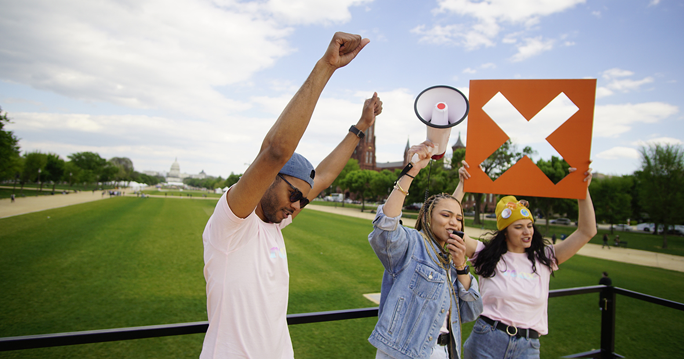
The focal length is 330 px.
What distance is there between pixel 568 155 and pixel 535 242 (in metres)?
0.73

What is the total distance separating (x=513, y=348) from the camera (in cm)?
232

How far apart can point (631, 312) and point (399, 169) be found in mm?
72082

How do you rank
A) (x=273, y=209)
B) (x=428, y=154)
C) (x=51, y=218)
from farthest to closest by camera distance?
(x=51, y=218) → (x=428, y=154) → (x=273, y=209)

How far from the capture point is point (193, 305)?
762 cm

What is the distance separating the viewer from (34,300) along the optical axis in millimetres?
7593

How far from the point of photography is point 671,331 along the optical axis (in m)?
7.06

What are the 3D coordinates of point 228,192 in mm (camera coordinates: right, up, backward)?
(-409, -48, -1201)

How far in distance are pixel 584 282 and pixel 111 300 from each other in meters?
14.0

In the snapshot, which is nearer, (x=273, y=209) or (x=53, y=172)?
(x=273, y=209)

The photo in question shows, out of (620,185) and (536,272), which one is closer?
(536,272)

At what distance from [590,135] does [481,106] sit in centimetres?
84

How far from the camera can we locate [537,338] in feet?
7.94

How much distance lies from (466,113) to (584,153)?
4.05 feet

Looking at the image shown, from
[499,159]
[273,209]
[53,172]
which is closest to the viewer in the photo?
[273,209]

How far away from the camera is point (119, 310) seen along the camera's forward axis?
710 cm

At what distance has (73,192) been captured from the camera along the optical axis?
57.1 m

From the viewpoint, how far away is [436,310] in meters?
1.92

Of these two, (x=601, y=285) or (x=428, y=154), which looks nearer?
(x=428, y=154)

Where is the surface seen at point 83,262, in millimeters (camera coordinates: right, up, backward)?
(-8500, -2731, -10953)

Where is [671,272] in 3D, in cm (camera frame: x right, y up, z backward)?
(1404, -398, -1416)

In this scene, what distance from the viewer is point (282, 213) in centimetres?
151

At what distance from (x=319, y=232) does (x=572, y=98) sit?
18.8 meters
